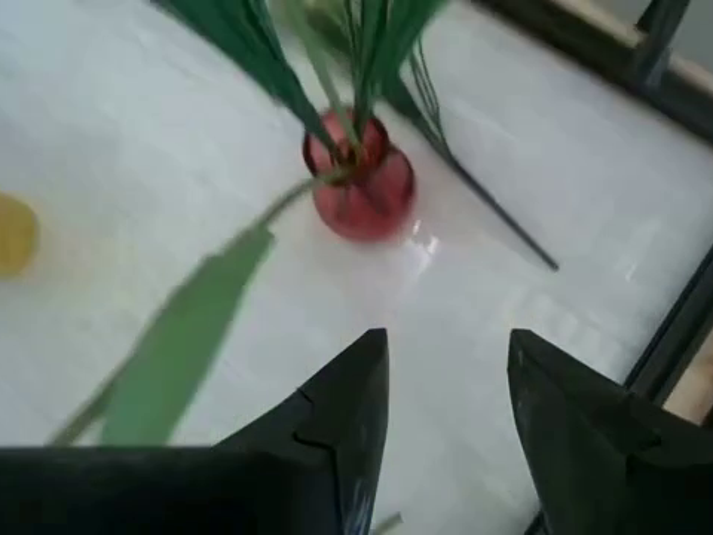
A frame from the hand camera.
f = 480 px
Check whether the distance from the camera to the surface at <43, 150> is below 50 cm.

Yep

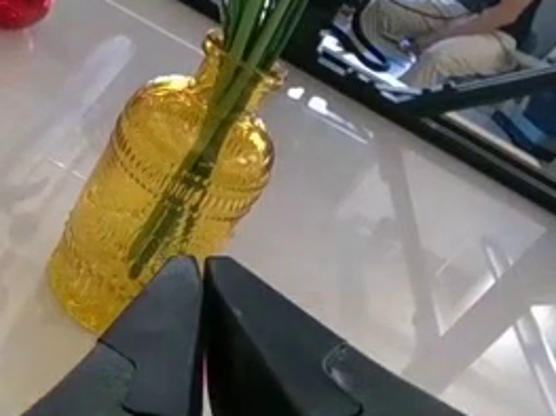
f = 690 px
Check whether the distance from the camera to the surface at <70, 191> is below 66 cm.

Yep

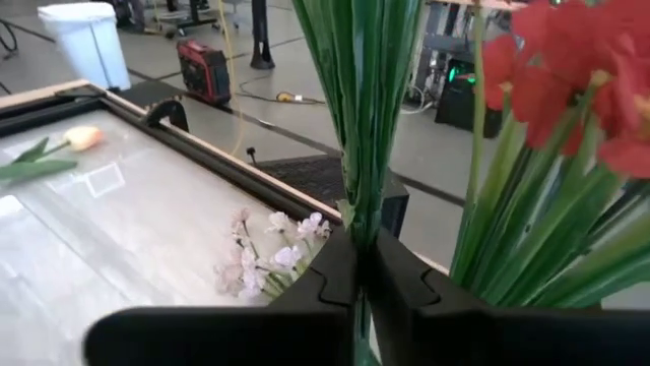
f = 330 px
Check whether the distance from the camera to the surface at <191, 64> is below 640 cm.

Yep

